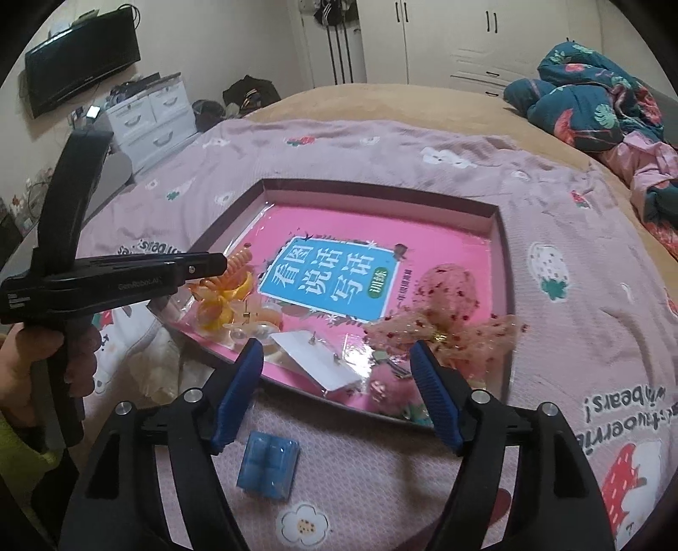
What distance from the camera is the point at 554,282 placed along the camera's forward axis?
0.192m

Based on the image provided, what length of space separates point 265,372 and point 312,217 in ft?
0.639

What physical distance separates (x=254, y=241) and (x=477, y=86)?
8.238ft

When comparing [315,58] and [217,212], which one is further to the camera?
[315,58]

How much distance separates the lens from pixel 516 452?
0.116 meters

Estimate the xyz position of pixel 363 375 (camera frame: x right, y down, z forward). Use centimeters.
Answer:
(2.0, 7.1, 17.9)

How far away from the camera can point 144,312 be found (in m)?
0.243

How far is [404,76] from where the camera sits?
5.915 feet

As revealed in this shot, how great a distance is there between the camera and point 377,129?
0.472 metres

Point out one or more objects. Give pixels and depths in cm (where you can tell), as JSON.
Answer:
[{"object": "blue box", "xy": [268, 468], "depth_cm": 12.1}, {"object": "blanket", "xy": [572, 297]}, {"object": "white earring card", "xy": [316, 360], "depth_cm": 17.0}]

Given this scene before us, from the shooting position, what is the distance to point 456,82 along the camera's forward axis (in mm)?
1653

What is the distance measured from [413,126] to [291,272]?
445 mm

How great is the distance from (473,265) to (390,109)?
2.301 feet

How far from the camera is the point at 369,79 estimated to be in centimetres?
194.6

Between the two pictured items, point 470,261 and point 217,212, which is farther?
point 217,212

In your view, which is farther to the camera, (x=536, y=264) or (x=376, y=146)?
(x=376, y=146)

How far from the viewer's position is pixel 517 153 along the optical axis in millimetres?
381

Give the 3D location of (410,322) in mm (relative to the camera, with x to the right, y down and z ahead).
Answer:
(52, 30, 175)
